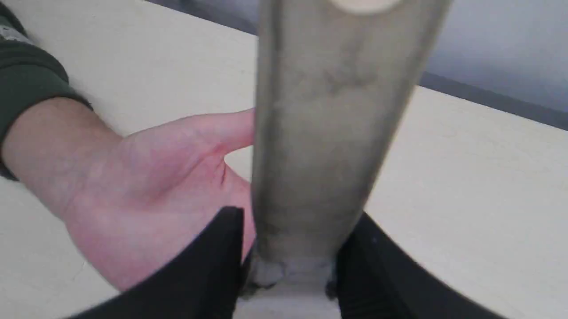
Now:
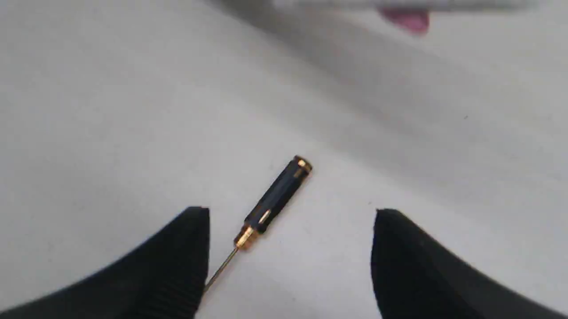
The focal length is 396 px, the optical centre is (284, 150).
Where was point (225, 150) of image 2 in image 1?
out of view
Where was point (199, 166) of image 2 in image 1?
out of view
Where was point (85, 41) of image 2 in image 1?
out of view
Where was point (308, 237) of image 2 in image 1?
out of view
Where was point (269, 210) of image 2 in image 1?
out of view
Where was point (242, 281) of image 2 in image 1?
out of view
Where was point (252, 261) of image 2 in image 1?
out of view
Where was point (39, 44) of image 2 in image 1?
out of view
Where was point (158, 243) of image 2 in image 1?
on the gripper
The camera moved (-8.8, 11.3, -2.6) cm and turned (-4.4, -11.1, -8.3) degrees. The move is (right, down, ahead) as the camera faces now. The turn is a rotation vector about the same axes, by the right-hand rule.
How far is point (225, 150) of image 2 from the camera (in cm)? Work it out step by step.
In image 1: out of view, so can't triangulate
Estimated depth ~ 34.9 cm
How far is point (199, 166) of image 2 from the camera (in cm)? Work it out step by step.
In image 1: out of view, so can't triangulate
Estimated depth ~ 34.6 cm
